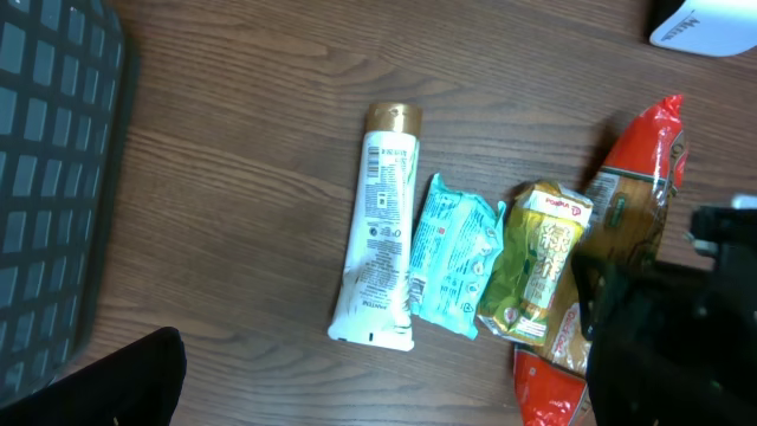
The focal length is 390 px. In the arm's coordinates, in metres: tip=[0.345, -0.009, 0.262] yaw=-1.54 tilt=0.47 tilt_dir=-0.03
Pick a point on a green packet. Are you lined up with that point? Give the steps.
Green packet: at (458, 244)
Spot straight below the gripper: (370, 256)
Error right in the image ~ 0.078 m
Error up in the image ~ 0.011 m
Image right, in the arm's axes = (cos(yaw), sin(yaw)) = (cos(-1.54), sin(-1.54)) = (0.031, -1.000)
Image up, in the arm's axes = (-sin(yaw), cos(yaw)) = (1.000, 0.031)
Move = error right * image right + error up * image up = 0.078 * (0.031, -1.000) + 0.011 * (1.000, 0.031) = (0.013, -0.078) m
Target = tip + move = (0.345, -0.009) + (0.013, -0.078) = (0.358, -0.087) m
Length of the move = sqrt(0.013**2 + (-0.078)**2) = 0.079 m
Lined up (within 0.02 m)? 0.079 >= 0.02, so no
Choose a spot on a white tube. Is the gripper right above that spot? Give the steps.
White tube: at (371, 314)
Spot straight below the gripper: (370, 256)
Error right in the image ~ 0.001 m
Error up in the image ~ -0.049 m
Image right, in the arm's axes = (cos(yaw), sin(yaw)) = (cos(-1.54), sin(-1.54)) = (0.031, -1.000)
Image up, in the arm's axes = (-sin(yaw), cos(yaw)) = (1.000, 0.031)
Move = error right * image right + error up * image up = 0.001 * (0.031, -1.000) + (-0.049) * (1.000, 0.031) = (-0.049, -0.003) m
Target = tip + move = (0.345, -0.009) + (-0.049, -0.003) = (0.296, -0.012) m
Length of the move = sqrt((-0.049)**2 + (-0.003)**2) = 0.049 m
Lined up (within 0.02 m)? 0.049 >= 0.02, so no
